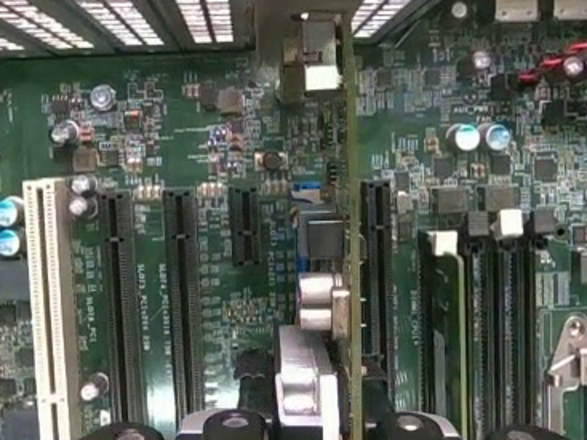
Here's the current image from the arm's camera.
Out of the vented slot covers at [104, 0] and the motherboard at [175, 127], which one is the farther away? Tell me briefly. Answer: Looks like the motherboard.
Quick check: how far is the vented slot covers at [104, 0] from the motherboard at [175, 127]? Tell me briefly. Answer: Just about 7.3 centimetres.
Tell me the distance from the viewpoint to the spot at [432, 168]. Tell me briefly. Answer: Roughly 20.5 centimetres.
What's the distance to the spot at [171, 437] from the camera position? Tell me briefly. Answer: That's 20.7 centimetres.
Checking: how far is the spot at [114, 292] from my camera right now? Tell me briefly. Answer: Somewhere near 19.9 centimetres.
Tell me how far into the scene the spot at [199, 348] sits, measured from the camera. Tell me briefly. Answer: 20.4 centimetres.
